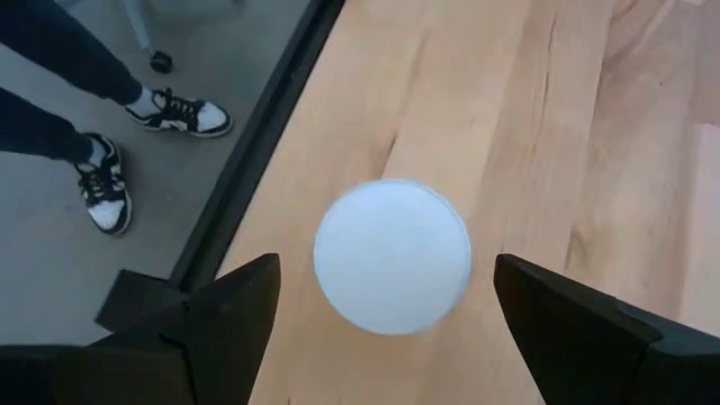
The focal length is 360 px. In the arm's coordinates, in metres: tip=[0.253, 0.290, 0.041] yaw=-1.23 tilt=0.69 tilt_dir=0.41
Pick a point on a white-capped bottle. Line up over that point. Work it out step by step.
White-capped bottle: at (393, 258)
Spot straight below the gripper: (391, 266)
Error right in the picture ≈ 0.000 m
Error up in the picture ≈ 0.001 m
Picture right, in the arm's axes = (cos(yaw), sin(yaw)) = (cos(-1.23), sin(-1.23)) = (0.334, -0.942)
Picture up, in the arm's axes = (-sin(yaw), cos(yaw)) = (0.942, 0.334)
Move = error right × picture right + error up × picture up = 0.000 × (0.334, -0.942) + 0.001 × (0.942, 0.334) = (0.001, 0.000) m
New position = tip + move = (0.253, 0.290) + (0.001, 0.000) = (0.254, 0.290) m
Distance to move = √(0.001² + 0.000²) = 0.001 m
Lined up before the move (within 0.02 m)? 0.001 < 0.02, so yes
